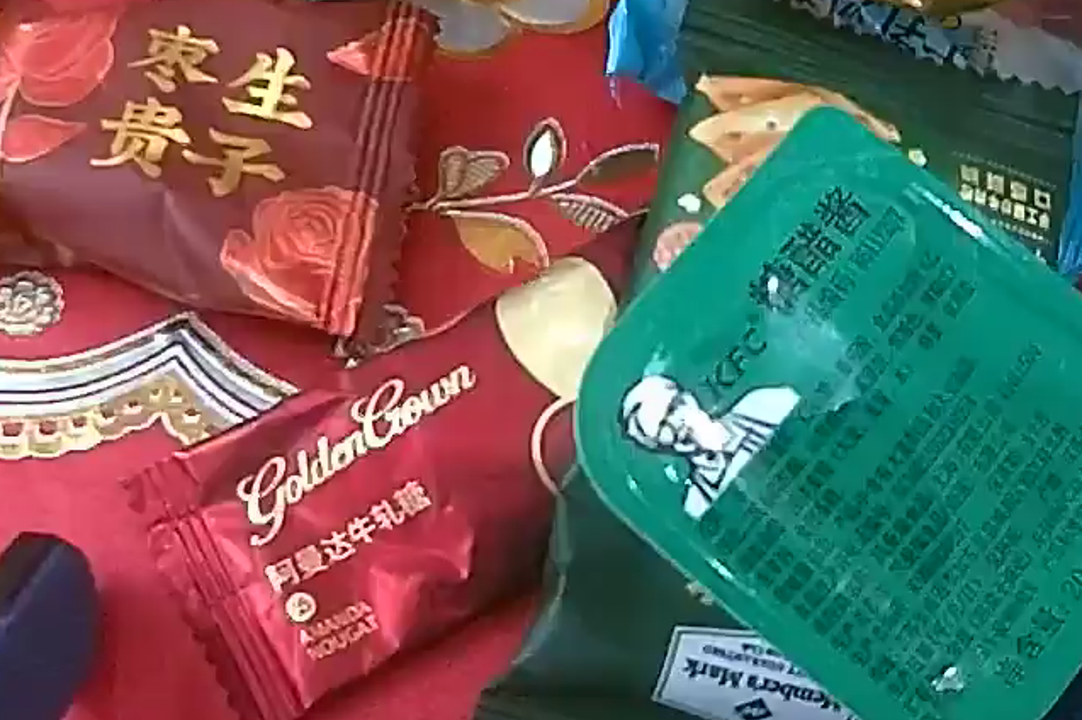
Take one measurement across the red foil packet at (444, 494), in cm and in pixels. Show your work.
Actual size: about 3.0 cm
Opposite edges: (376, 359), (499, 601)
Apparent size = sqrt((499 - 376)^2 + (601 - 359)^2) = 271 px
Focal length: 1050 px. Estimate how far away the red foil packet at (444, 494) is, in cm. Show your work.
Distance from the camera = focal length * actual size / apparent size = 1050 * 3.0 / 271 = 11.6 cm
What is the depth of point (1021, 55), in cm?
13.1
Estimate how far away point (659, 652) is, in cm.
9.6
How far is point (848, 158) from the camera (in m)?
0.095
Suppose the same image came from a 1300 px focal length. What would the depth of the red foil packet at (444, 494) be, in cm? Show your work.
Distance from the camera = focal length * actual size / apparent size = 1300 * 3.0 / 271 = 14.4 cm
